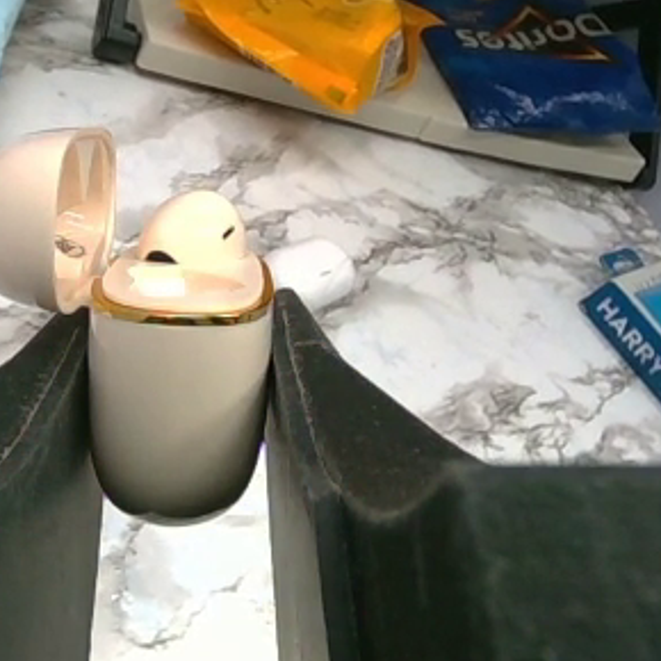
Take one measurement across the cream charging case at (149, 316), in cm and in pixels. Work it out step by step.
Physical size ≈ 5.3 cm
Edges: (44, 134), (245, 483)
Size in pixels = √((245 − 44)² + (483 − 134)²) = 403 px
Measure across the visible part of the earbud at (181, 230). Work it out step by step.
Physical size ≈ 1.5 cm
Edges: (144, 230), (245, 230)
Size in pixels = 245 − 144 = 101 px
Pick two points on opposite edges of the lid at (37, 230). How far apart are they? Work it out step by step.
Physical size ≈ 2.3 cm
Edges: (34, 305), (43, 132)
Size in pixels = √((43 − 34)² + (305 − 132)²) = 173 px
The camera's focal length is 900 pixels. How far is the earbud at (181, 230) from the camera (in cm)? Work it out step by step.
Distance from the camera = focal length × physical size ÷ size in pixels = 900 × 1.5 ÷ 101 = 13.4 cm
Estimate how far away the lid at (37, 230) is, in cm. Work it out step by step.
Distance from the camera = focal length × physical size ÷ size in pixels = 900 × 2.3 ÷ 173 = 12.0 cm
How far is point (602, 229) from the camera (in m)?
0.73
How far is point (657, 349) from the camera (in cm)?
58.9
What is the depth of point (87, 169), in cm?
13.8
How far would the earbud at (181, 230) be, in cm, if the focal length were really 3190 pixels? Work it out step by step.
Distance from the camera = focal length × physical size ÷ size in pixels = 3190 × 1.5 ÷ 101 = 47.4 cm
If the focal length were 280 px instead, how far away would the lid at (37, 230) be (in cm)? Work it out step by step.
Distance from the camera = focal length × physical size ÷ size in pixels = 280 × 2.3 ÷ 173 = 3.7 cm
